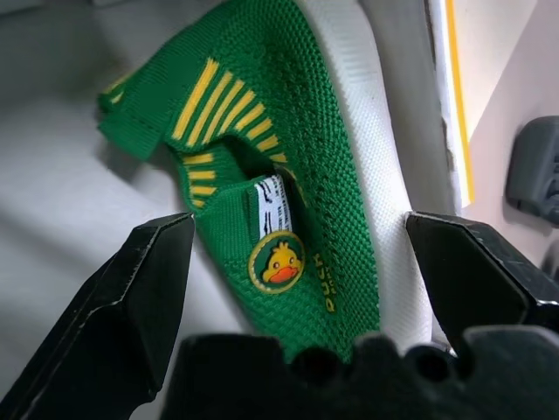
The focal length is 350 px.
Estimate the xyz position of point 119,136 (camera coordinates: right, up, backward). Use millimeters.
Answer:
(-47, 22, -104)

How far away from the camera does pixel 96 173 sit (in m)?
0.106

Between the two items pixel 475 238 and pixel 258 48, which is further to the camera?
pixel 258 48

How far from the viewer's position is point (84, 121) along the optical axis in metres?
0.103

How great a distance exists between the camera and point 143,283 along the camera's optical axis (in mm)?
66

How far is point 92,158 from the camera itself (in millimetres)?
105

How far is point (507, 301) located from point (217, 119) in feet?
0.291

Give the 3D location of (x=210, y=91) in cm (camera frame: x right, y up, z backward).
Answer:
(-2.0, 3.7, -10.8)

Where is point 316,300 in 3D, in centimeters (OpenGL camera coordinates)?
(1.4, -3.0, -11.3)

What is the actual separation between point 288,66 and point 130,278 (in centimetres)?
6.9

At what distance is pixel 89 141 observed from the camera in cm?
10.4

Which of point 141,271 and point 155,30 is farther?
point 155,30

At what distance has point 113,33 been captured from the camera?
10.6 cm

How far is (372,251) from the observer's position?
0.098 meters

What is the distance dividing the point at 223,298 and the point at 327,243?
0.053m

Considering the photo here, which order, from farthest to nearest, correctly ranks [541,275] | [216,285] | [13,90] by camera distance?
[216,285] → [13,90] → [541,275]

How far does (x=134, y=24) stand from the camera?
110 millimetres

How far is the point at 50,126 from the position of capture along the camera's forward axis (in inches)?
3.84

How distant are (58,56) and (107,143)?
2.7 centimetres

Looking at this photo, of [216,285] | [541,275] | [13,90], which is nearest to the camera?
[541,275]

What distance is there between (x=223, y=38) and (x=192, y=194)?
4.9 centimetres

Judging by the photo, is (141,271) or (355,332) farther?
(355,332)

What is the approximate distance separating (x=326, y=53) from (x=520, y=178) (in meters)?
0.249
